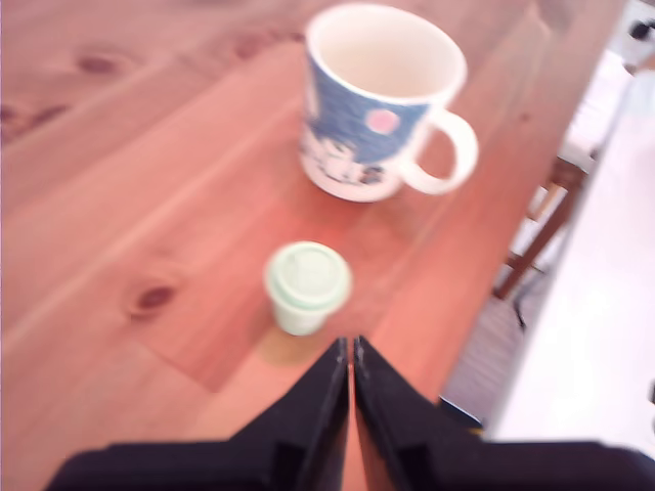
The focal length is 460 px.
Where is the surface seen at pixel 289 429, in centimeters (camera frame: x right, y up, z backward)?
(-0.7, -3.1, -8.0)

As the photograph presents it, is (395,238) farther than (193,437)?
Yes

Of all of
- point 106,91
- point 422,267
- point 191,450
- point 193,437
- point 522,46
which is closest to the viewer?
point 191,450

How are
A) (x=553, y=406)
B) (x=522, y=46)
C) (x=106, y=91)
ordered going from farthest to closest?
1. (x=522, y=46)
2. (x=106, y=91)
3. (x=553, y=406)

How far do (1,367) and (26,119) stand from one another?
0.507ft

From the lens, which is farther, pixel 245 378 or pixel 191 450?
pixel 245 378

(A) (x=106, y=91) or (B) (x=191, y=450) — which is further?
(A) (x=106, y=91)

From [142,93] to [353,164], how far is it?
15.4cm

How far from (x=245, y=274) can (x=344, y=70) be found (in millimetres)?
135

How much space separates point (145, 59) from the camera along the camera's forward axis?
32.3 centimetres

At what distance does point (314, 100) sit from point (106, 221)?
127mm

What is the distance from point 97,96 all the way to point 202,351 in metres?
0.187

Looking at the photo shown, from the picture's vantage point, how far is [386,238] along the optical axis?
272 mm

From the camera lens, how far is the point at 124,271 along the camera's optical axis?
231 mm

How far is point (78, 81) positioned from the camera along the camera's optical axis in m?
0.299

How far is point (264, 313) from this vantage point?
23.2cm

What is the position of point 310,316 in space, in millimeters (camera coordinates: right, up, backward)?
(-9, -29, -200)

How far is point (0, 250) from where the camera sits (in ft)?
0.742

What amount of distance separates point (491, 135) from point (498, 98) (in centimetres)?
4.8

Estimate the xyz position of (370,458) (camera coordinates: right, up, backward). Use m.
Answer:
(0.008, -0.043, -0.094)

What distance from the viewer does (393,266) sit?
0.261 metres

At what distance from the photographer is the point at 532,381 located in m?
0.223

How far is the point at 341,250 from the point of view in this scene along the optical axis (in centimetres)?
26.1
